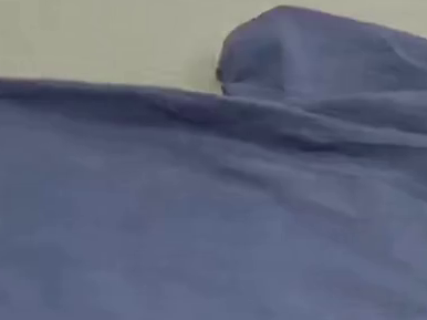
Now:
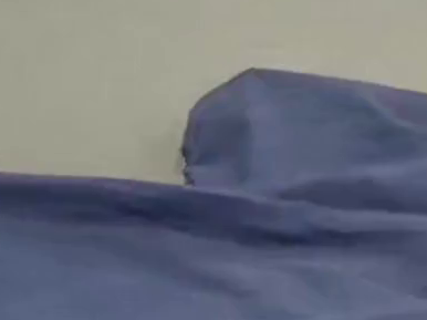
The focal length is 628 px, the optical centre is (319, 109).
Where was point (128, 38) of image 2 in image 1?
out of view
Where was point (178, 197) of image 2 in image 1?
[218, 105]
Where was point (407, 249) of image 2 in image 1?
[419, 162]
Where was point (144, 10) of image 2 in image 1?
out of view
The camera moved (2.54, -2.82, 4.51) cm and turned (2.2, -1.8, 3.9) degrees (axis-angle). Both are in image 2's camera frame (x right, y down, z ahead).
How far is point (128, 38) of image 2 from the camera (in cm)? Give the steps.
Match in image 1: out of view, so can't triangulate
Estimated depth ≈ 54.3 cm
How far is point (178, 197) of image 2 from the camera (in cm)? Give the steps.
Match in image 1: (218, 105)
Lens distortion: small
Corrected for the turn = (218, 105) rotated by (-2.2, 1.8, -3.9) degrees = (239, 135)
Shift in y = 135 - 197 = -62 px
Pixels from centre = 135 - 109 = 26 px
Depth = (focal length · move down - pixels from centre · move ahead) / shift = (628 · (-2.82) - 26 · 4.51) / (-62) = (-1770.96 - 117.26) / (-62) = -1888.22 / (-62) = 30.5 cm
